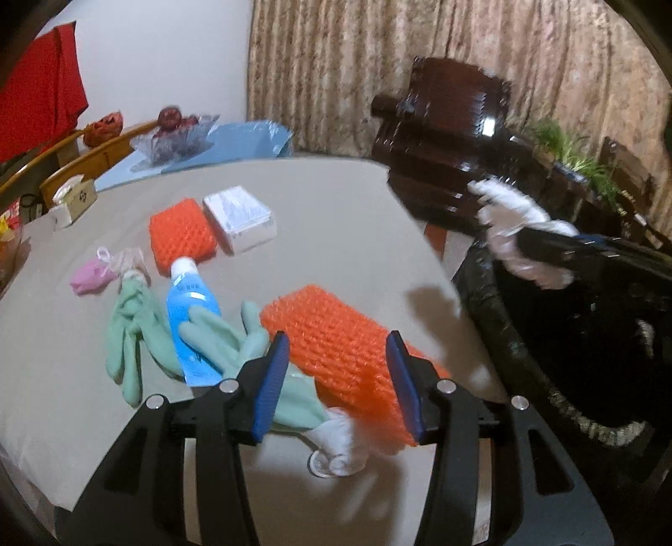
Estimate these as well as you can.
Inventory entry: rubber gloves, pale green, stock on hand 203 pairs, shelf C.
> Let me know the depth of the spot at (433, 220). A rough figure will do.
Around 1.33 m.
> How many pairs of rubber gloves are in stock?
There are 203 pairs in stock.
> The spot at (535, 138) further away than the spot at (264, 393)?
Yes.
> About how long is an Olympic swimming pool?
50 metres
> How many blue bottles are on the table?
One
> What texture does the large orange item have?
A bumpy, net-like texture
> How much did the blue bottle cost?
Can't tell from the photo
